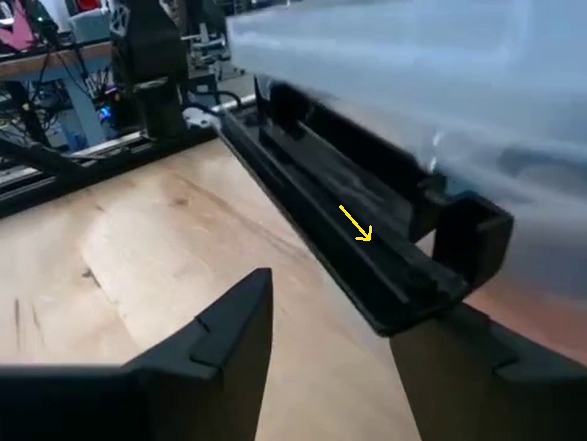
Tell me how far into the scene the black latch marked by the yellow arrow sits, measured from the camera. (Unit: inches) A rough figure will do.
3 inches
